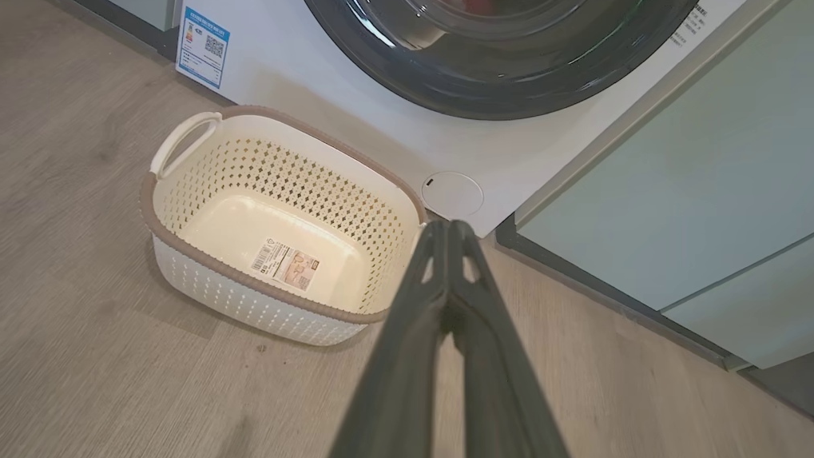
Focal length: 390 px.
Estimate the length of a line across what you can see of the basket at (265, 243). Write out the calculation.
Actual span ~ 25.2 cm
Edge pixels: (234, 319), (314, 129)
Span in the image = sqrt((314 - 234)**2 + (319 - 129)**2) = 206 px
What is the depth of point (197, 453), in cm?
37.7
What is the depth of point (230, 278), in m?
0.364
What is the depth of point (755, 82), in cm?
50.1
